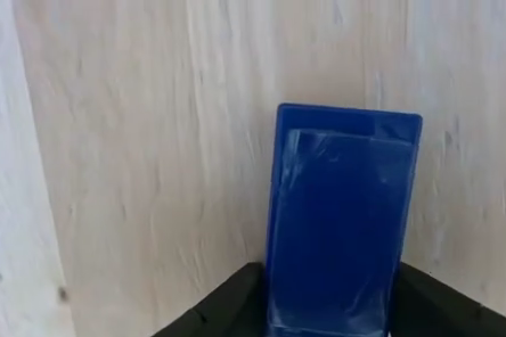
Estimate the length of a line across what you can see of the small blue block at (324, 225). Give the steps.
Real size ≈ 3.2 cm
Endpoints: (269, 221), (404, 233)
Size in pixels = √((404 − 269)² + (233 − 221)²) = 136 px
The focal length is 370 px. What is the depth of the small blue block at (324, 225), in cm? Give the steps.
Depth = focal length × real size ÷ size in pixels = 370 × 3.2 ÷ 136 = 8.7 cm
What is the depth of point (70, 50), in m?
0.09
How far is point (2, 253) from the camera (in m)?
0.10
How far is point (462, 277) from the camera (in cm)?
9.7
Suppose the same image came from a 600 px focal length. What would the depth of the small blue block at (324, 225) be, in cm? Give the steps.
Depth = focal length × real size ÷ size in pixels = 600 × 3.2 ÷ 136 = 14.1 cm
